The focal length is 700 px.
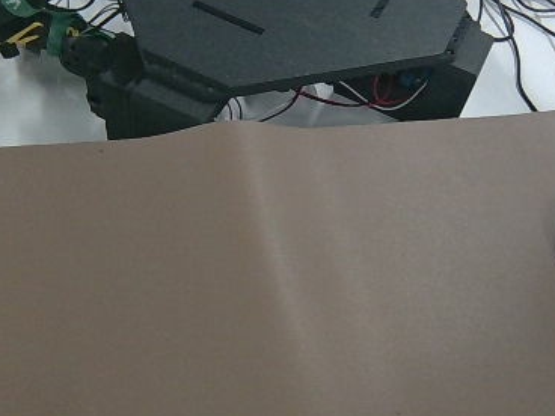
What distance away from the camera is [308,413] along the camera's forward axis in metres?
0.349

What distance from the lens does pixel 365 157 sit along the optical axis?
1.466ft

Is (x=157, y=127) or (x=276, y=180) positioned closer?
(x=276, y=180)

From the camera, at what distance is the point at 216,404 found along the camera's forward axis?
0.348 metres

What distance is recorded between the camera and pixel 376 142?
17.92 inches

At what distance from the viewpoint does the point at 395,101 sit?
1.927 feet

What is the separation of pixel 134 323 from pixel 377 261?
0.138m

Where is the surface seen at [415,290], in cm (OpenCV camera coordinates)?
(7.9, 4.7, 39.5)

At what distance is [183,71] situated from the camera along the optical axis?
44.7 cm

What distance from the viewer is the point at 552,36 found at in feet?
2.307

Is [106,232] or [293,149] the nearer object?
[106,232]

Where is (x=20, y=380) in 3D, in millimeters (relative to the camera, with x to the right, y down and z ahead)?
(-122, 82, 346)

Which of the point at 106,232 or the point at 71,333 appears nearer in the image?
the point at 71,333

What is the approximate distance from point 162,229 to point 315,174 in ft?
0.330

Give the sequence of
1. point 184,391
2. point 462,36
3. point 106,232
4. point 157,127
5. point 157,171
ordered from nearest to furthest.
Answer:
point 184,391 → point 106,232 → point 157,171 → point 157,127 → point 462,36

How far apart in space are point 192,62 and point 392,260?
0.177 m

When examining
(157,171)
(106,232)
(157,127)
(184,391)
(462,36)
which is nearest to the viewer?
(184,391)

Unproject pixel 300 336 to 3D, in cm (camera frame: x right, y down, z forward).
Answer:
(1.3, 6.8, 37.2)

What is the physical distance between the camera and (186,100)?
1.460ft

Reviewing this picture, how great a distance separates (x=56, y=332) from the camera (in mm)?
361

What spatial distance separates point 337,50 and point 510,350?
0.734 feet

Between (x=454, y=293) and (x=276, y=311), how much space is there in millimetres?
104
